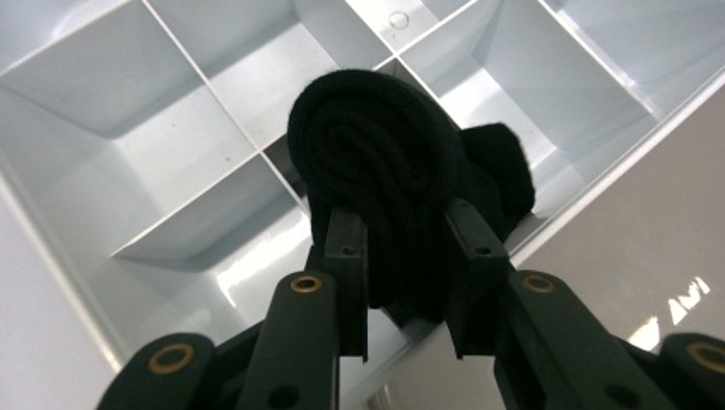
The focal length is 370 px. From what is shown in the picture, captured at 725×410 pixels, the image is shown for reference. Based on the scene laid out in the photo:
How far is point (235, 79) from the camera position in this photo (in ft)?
0.63

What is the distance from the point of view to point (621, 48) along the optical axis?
0.640ft

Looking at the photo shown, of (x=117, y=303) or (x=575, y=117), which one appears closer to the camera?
(x=117, y=303)

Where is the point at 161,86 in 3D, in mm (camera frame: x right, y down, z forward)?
(-97, -57, 178)

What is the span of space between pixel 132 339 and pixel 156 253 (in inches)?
1.67

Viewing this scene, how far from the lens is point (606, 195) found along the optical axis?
18.6 cm

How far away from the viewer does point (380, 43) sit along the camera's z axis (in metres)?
0.14

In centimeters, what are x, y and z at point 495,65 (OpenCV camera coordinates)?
(6.8, -7.1, 18.8)

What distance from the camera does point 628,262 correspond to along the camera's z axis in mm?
180

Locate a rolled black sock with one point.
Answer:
[385,163]

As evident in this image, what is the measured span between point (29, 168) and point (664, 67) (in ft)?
0.89

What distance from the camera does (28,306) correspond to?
0.17m

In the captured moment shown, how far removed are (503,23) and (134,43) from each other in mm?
159

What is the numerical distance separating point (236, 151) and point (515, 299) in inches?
6.09

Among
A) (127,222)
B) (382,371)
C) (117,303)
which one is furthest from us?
(127,222)

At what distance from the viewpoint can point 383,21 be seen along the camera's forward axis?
0.20 meters

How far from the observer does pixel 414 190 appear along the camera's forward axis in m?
0.09

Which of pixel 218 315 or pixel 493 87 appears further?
pixel 493 87
